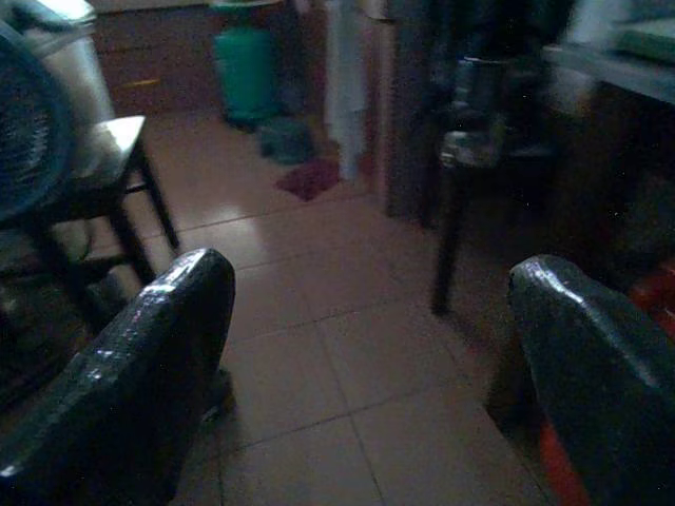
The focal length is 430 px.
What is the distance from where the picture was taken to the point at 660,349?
0.06 metres

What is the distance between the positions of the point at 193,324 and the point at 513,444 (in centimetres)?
84.9

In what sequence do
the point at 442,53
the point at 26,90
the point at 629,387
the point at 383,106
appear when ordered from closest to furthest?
1. the point at 629,387
2. the point at 26,90
3. the point at 442,53
4. the point at 383,106

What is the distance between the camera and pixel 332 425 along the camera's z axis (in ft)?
2.70

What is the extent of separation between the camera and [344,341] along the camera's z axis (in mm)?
960

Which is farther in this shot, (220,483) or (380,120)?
(380,120)

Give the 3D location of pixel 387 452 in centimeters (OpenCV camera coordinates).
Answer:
(8.8, 37.6, 78.0)

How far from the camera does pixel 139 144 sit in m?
0.99

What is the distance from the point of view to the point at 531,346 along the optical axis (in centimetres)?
9.0

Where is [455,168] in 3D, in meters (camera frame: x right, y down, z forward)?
(0.223, -0.153, 0.824)

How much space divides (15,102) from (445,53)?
0.80 metres

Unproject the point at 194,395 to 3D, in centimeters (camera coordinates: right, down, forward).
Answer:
(-2.6, 2.7, 7.7)

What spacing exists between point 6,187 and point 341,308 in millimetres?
705

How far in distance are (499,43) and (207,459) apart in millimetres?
995

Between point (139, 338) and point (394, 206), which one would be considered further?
point (394, 206)

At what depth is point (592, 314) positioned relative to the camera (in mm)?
72

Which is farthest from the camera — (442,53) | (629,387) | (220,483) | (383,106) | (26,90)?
(383,106)

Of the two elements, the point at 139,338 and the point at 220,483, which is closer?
the point at 139,338

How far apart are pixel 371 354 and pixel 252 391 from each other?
0.864 ft

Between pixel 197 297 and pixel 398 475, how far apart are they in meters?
0.79

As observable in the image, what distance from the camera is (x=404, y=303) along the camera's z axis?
1.03 metres

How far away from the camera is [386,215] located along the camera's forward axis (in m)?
1.30

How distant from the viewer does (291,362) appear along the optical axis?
0.93m
